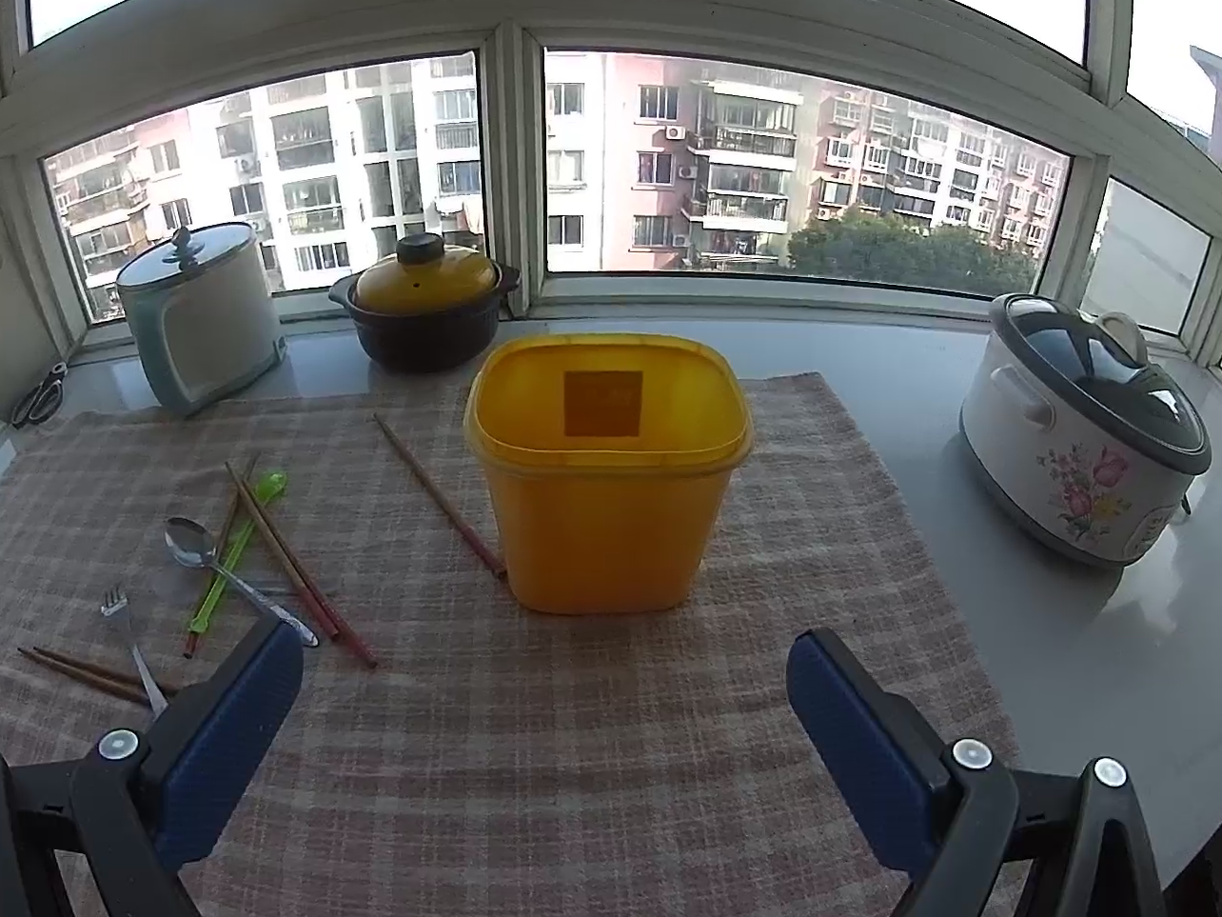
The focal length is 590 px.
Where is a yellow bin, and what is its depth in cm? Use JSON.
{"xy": [569, 411], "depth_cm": 37.6}
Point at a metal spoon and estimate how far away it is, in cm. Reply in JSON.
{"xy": [188, 540], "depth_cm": 37.7}
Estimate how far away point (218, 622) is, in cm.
34.9
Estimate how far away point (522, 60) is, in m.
0.501
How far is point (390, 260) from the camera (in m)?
0.568
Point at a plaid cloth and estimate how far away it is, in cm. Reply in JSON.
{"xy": [532, 820], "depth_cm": 25.9}
